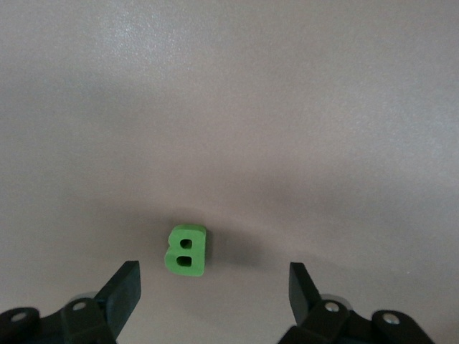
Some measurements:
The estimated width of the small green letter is one inch.
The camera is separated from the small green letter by seven inches.
